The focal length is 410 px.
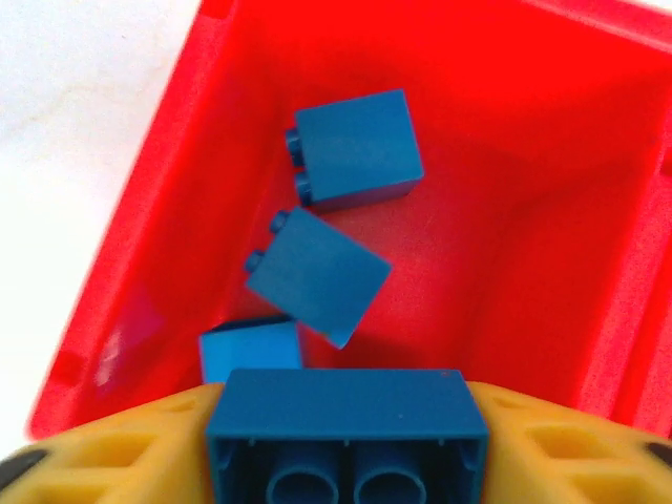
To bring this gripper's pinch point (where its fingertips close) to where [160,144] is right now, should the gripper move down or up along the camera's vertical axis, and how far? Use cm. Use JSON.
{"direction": "up", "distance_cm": 6.1}

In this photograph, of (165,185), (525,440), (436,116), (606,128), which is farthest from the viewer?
(436,116)

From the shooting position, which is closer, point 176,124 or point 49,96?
point 176,124

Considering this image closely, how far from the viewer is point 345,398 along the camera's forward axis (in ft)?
0.241

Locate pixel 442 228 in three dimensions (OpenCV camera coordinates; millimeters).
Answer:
(44, -10, 172)

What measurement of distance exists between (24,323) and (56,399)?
0.325 feet

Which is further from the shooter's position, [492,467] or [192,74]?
[192,74]

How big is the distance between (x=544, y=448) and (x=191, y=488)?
6.2 centimetres

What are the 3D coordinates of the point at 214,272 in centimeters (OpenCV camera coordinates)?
(-4.4, 0.8, 15.0)

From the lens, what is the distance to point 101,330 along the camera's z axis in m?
0.097

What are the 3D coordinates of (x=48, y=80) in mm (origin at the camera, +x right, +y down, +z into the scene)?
(-124, -74, 176)

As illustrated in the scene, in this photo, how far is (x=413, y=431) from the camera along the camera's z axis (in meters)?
0.067

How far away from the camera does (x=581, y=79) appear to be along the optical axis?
0.118 m

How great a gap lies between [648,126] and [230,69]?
114 mm

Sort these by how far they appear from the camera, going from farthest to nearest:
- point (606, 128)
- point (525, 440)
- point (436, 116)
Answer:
point (436, 116), point (606, 128), point (525, 440)

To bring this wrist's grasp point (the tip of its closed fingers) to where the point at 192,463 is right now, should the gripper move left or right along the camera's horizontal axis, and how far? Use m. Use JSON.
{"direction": "left", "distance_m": 0.028}

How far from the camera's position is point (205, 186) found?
121 mm

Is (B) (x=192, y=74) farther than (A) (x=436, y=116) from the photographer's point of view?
No

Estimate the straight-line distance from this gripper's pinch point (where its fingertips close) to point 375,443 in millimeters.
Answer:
25

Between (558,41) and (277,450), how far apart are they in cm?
12.0

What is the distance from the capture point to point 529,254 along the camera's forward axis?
5.84 inches

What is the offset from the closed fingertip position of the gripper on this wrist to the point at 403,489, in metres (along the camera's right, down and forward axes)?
(0.010, 0.006, -0.023)

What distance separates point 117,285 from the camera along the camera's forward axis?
98 mm

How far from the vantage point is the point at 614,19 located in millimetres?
99

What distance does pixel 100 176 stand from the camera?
0.174 metres

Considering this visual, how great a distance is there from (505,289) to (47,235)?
187mm

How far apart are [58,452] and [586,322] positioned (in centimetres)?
12.0
